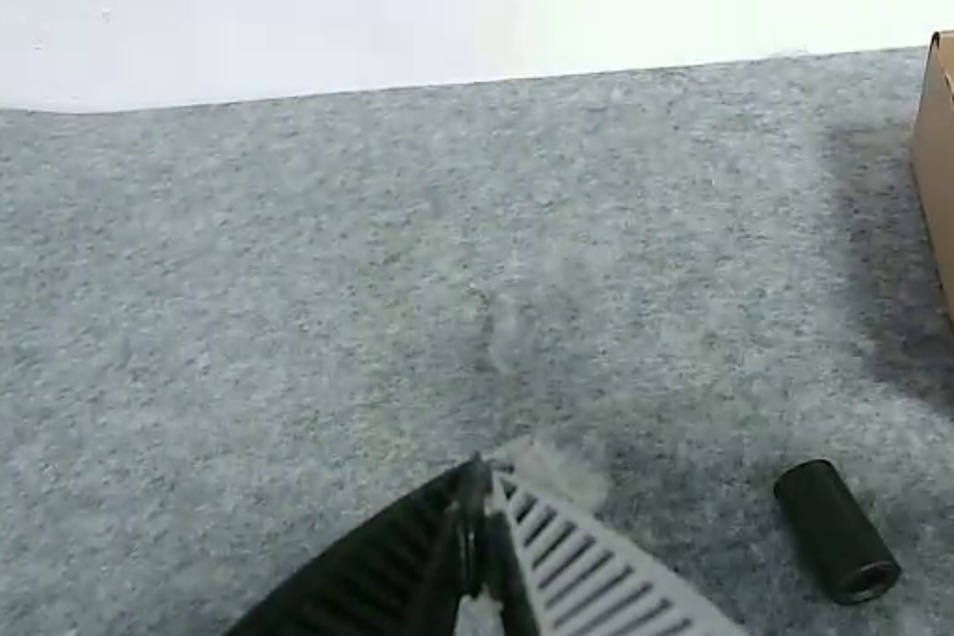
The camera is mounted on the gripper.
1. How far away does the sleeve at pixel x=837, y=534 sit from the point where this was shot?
Roughly 204 mm
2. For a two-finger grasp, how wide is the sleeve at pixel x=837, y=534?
Roughly 19 mm
